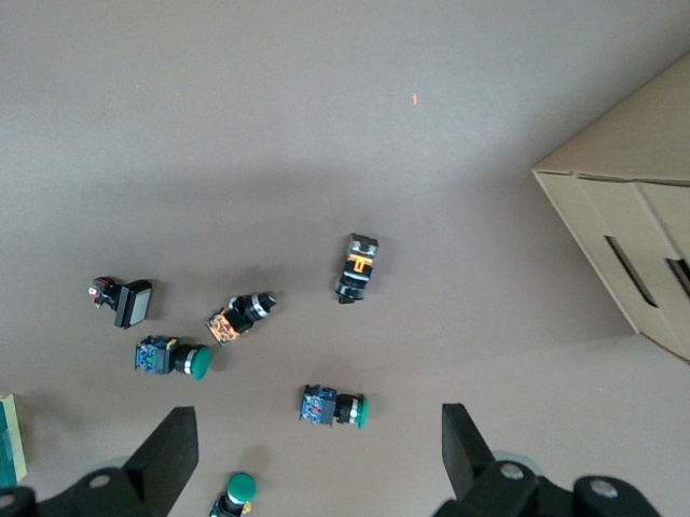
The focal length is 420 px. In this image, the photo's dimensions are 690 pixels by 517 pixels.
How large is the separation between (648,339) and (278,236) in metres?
0.440

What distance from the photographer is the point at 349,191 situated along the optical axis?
45.8 centimetres

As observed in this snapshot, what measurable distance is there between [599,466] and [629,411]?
86mm

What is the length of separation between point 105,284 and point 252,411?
233 millimetres

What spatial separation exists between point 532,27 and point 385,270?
292mm

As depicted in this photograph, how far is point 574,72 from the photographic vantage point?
426 millimetres

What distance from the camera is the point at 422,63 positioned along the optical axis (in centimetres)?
42.6

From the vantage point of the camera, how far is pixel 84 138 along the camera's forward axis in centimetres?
44.7

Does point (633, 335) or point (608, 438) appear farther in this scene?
point (608, 438)

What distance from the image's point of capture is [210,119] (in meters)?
0.441

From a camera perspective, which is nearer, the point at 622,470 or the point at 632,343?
the point at 632,343

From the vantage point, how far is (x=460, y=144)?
1.458 ft

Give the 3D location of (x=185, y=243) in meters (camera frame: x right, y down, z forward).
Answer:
(-0.184, -0.019, 0.474)

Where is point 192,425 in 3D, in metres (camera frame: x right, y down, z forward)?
(-0.055, 0.059, 0.147)

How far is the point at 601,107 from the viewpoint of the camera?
433mm

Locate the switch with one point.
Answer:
(9, 436)

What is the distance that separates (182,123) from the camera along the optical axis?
442 millimetres

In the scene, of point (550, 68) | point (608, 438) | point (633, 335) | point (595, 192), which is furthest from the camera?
point (608, 438)
